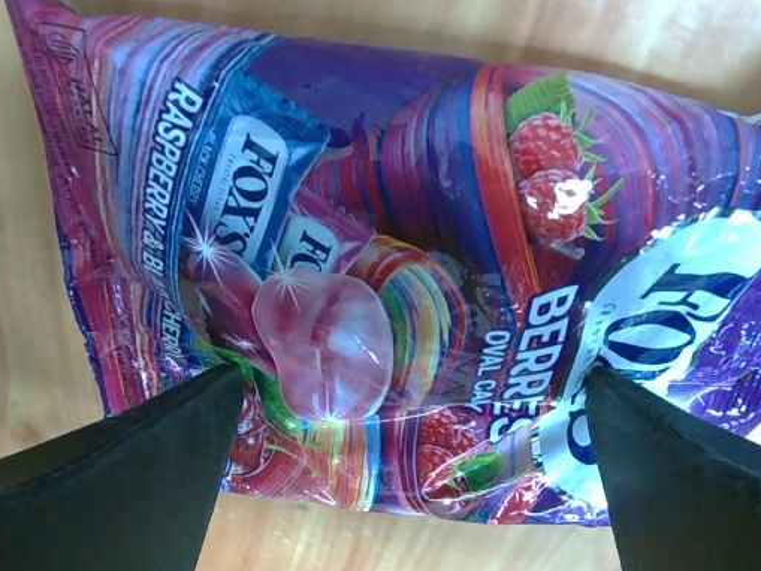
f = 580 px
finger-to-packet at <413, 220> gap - 5.6 centimetres
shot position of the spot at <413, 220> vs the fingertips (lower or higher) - higher
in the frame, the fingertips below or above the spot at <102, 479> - above
